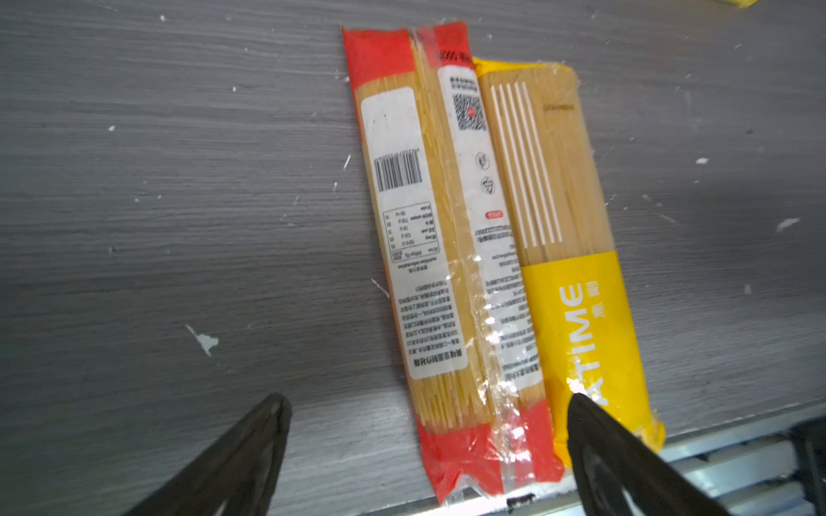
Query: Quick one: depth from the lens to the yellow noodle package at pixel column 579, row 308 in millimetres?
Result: 180
